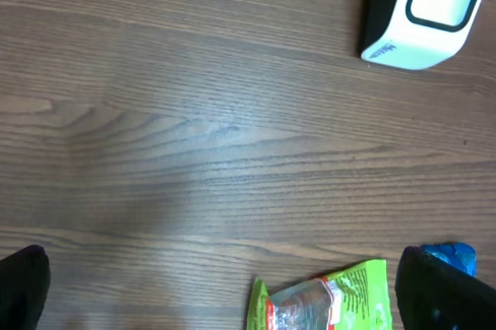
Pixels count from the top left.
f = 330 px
end effector line-up move for the green packet ... right: 0.130 m, then down: 0.229 m
approach-axis distance from the fingertips to the green packet ... 0.172 m
